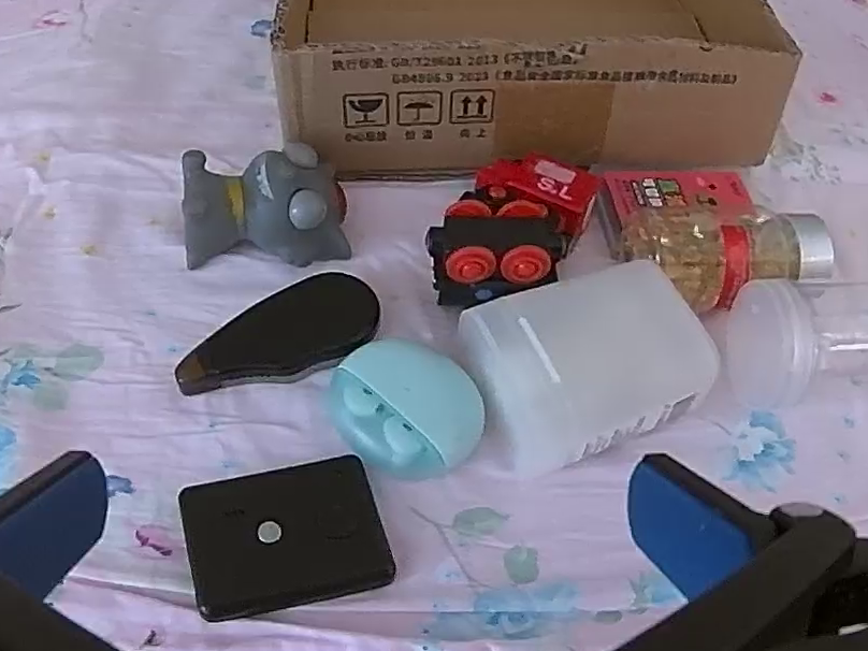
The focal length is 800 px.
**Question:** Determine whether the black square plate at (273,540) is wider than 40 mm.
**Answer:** yes

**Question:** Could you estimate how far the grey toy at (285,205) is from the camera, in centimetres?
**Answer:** ~33.0 cm

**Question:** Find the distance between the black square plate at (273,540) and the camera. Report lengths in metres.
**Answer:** ~0.259 m

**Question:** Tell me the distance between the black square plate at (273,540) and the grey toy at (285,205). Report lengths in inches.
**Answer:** ~5.4 in

